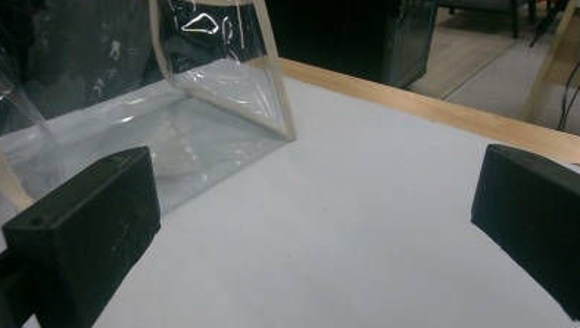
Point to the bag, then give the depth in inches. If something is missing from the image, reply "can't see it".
(203, 83), 16 inches
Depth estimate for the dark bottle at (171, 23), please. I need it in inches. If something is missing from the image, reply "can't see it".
can't see it
